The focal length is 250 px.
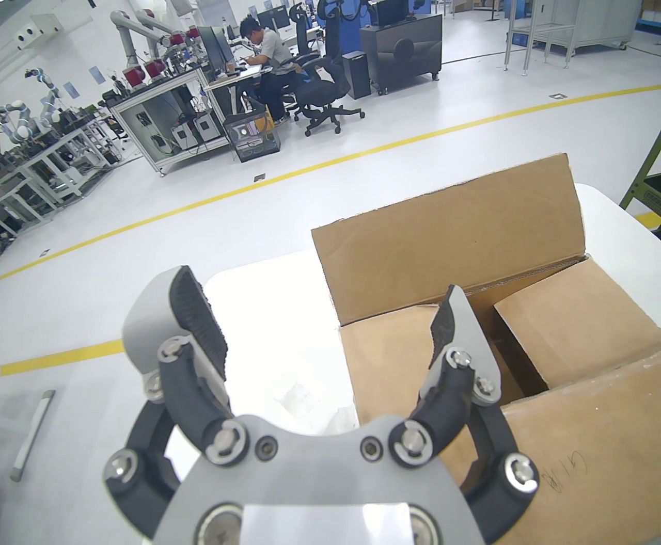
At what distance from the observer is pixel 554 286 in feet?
0.917

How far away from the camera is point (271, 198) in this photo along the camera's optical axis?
205.2 cm

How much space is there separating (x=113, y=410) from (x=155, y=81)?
323.9 centimetres

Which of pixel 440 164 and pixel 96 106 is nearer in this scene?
pixel 440 164

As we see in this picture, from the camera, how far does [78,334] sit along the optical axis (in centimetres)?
156.4

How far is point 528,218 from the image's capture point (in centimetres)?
28.4

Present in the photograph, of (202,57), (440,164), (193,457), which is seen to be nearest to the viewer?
(193,457)

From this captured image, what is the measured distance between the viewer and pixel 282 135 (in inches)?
114.18

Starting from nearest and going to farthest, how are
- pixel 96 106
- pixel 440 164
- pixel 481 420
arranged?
pixel 481 420 < pixel 440 164 < pixel 96 106

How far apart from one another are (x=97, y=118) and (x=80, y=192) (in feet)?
5.573

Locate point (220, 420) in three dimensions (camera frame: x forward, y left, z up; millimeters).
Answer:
(66, 28, -40)

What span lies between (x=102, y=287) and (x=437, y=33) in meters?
4.326

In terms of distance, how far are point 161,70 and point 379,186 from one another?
3223 millimetres

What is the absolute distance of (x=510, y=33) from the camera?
2376 millimetres

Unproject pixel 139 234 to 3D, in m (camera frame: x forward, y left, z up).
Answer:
(2.220, 1.686, 0.375)

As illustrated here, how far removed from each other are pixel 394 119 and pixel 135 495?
3.012m

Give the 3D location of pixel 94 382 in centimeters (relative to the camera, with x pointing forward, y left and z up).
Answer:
(127.6, 125.5, -59.4)

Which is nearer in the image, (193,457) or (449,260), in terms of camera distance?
(449,260)

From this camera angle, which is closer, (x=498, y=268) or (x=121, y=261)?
(x=498, y=268)

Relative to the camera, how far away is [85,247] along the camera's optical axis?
7.719 ft

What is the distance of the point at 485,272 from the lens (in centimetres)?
29.2

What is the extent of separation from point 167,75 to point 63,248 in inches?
91.85

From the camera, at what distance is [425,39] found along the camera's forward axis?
2695mm
